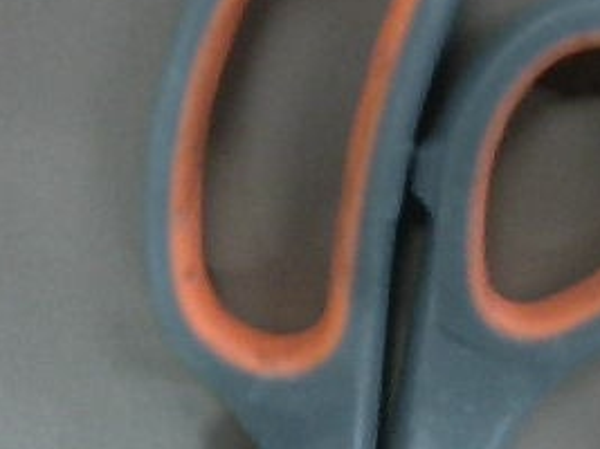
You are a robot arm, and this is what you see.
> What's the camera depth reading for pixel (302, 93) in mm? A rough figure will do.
142 mm
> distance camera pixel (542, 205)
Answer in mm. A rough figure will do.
144 mm
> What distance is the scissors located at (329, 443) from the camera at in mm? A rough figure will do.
145 mm
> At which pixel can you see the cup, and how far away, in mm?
I don't see the cup anywhere in the frame.
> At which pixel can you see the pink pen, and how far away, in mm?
I don't see any pink pen in this image.
